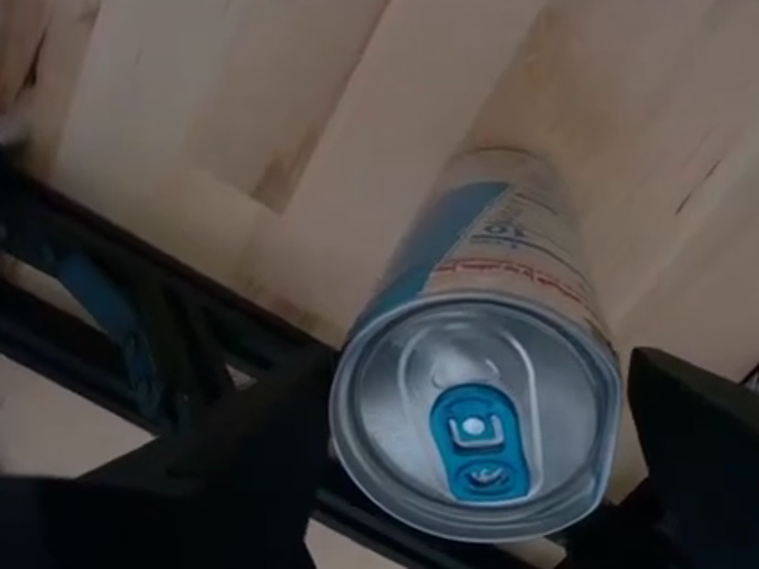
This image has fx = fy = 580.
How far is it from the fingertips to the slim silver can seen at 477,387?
12 millimetres.
